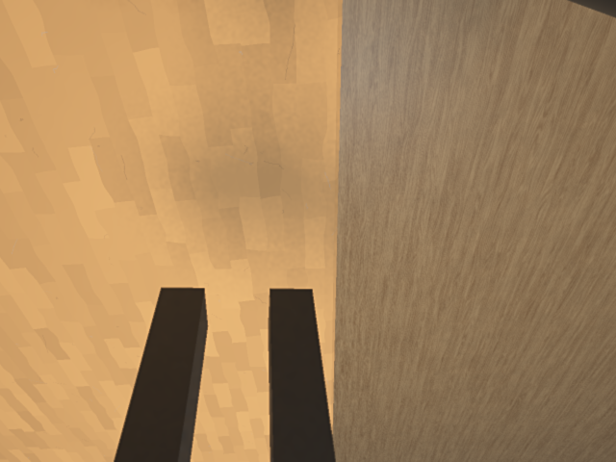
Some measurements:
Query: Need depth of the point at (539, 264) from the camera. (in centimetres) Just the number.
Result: 158.7
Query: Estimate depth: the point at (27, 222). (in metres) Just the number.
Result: 0.218
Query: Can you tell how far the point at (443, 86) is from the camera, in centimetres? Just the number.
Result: 113.3
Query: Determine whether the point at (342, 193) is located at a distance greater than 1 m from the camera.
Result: yes
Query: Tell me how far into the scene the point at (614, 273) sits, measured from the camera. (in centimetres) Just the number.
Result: 164.2
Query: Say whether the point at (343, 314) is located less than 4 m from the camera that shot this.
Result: yes
